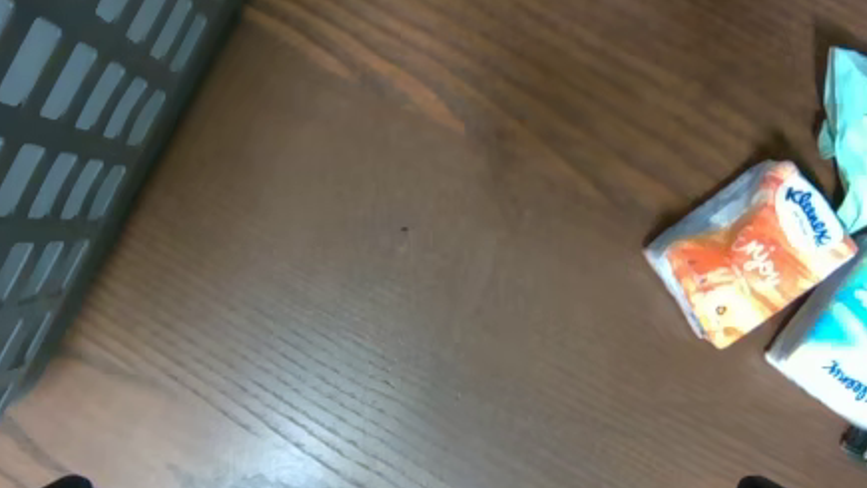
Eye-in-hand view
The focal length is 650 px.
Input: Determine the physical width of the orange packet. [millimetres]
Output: Somewhere near 75 millimetres.
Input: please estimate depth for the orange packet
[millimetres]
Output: Maybe 272 millimetres.
